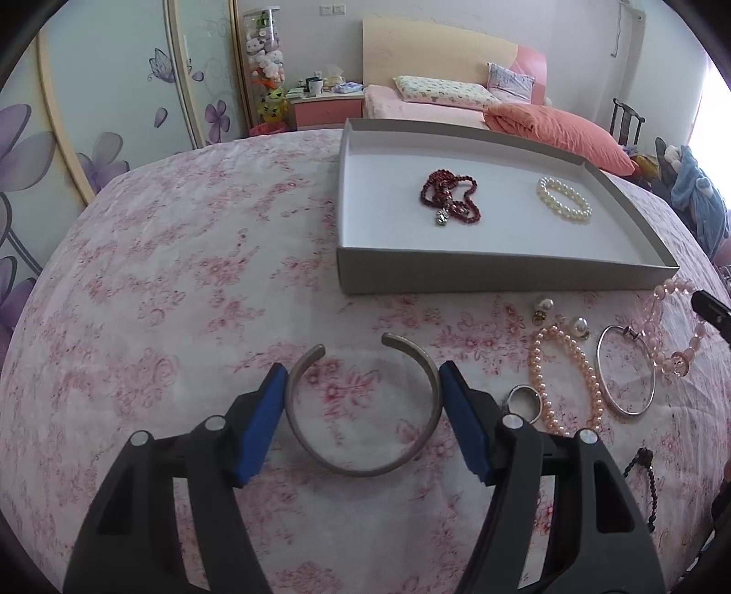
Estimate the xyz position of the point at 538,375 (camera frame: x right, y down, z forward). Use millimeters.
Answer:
(93, 41, 125)

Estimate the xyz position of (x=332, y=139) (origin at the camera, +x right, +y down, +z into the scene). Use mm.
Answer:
(-38, -191, 297)

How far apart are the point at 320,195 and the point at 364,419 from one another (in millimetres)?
175

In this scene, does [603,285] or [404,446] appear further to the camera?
[603,285]

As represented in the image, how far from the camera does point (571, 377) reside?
0.12 meters

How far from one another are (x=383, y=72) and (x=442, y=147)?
188.3cm

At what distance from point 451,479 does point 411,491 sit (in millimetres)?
18

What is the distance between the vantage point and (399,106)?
1.28 metres

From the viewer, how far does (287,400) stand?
0.379 feet

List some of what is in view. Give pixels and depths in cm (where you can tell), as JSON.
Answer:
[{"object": "open silver cuff bangle", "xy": [366, 471]}, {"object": "pink pearl bracelet", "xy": [590, 379]}, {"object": "shallow grey tray", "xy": [503, 277], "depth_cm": 14.6}, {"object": "thin silver hoop bangle", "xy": [608, 393]}, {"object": "dark bead strand", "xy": [649, 475]}, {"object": "small silver ring", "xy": [524, 398]}]

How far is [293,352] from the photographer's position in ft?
0.45

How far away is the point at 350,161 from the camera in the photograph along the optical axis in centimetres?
25.0

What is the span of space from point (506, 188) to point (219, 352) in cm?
27.4

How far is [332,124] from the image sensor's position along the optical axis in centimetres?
159.3

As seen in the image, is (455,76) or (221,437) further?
(455,76)

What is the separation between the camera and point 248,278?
6.51 inches

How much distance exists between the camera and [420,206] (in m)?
0.21

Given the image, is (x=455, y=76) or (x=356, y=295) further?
(x=455, y=76)
